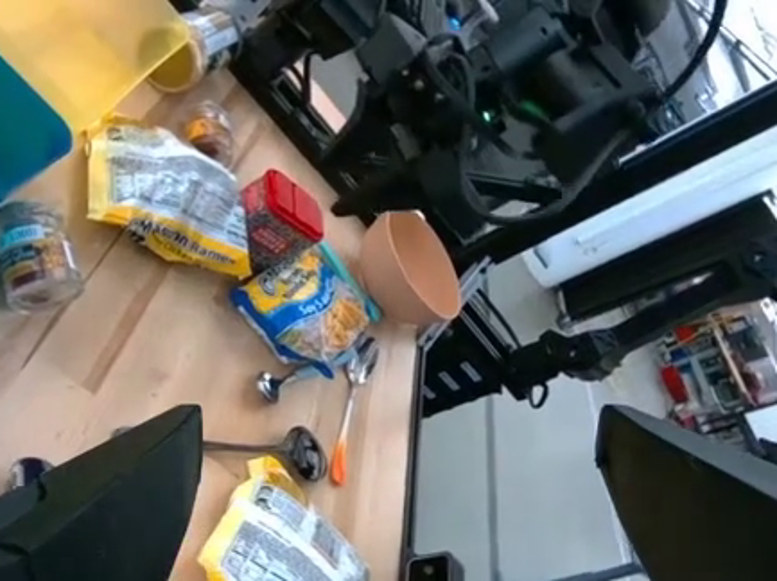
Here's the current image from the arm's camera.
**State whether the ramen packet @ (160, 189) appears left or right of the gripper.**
Left.

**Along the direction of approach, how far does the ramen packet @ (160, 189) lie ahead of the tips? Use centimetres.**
32.4 cm.

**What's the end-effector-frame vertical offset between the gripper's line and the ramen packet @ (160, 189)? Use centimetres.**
Up 0.7 cm.

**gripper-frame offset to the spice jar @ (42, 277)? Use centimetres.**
Left 18.3 cm, down 2.9 cm, forward 21.6 cm.

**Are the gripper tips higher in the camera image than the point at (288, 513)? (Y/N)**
Y.

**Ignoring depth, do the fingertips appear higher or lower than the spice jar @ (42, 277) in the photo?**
Lower.

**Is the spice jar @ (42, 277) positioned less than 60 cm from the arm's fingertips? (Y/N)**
Y.

